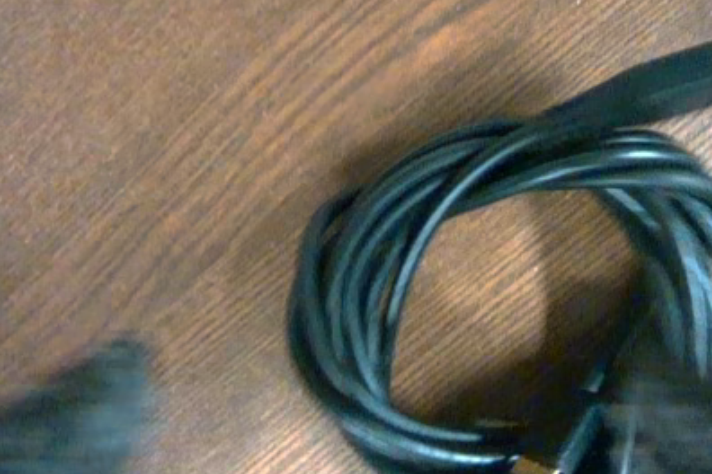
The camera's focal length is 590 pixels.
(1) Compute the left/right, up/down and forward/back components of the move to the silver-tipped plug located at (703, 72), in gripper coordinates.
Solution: 2.9 in right, then 1.2 in up, then 2.6 in forward.
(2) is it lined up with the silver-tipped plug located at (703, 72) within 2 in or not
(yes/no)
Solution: No.
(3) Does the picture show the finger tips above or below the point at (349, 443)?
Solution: Above.
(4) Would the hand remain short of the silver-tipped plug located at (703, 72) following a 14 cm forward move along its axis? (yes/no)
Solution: No.
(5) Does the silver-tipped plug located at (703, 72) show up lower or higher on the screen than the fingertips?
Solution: Higher.
